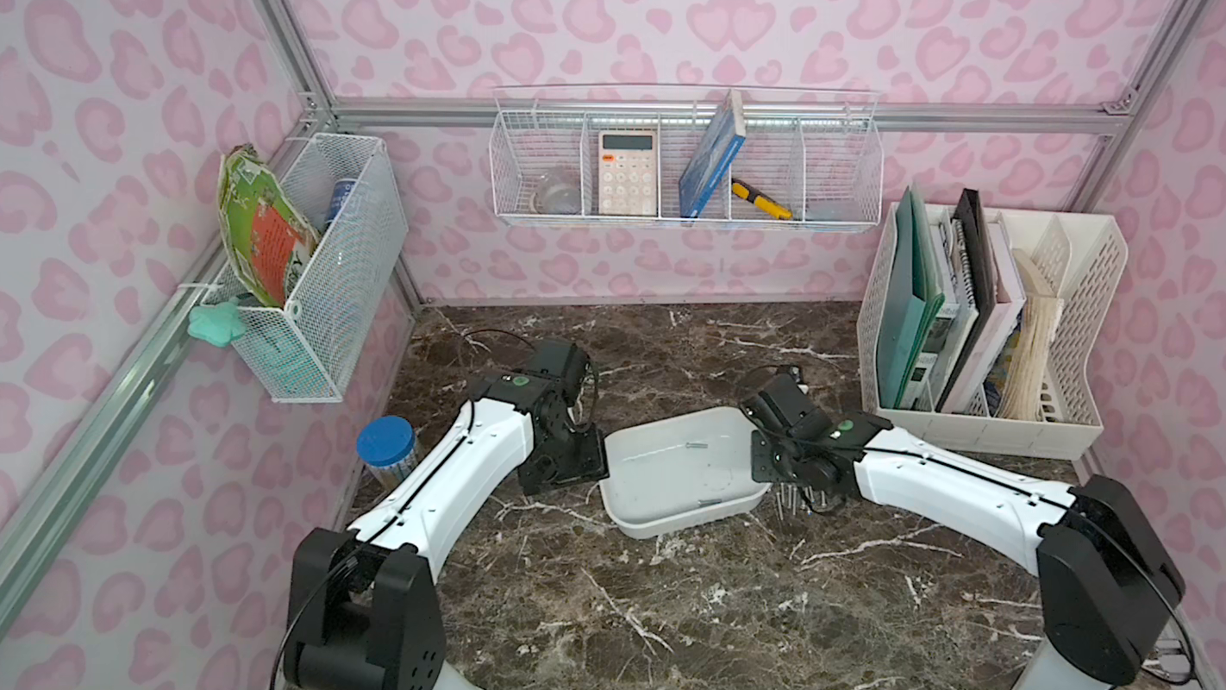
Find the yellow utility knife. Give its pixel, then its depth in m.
(748, 193), 0.999 m
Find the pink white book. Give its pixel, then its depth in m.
(1006, 304), 0.804 m
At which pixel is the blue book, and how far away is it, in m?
(724, 140), 0.884 m
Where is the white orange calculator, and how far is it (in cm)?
(627, 162), 96.6 cm
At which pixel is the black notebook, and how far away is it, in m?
(971, 239), 0.892 m
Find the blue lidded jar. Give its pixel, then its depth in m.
(380, 440), 0.808 m
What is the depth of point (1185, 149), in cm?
89.6
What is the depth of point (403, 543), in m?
0.46
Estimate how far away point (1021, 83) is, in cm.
95.9
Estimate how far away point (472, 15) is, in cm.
88.1
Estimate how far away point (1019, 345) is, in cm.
92.7
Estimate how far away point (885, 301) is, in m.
0.98
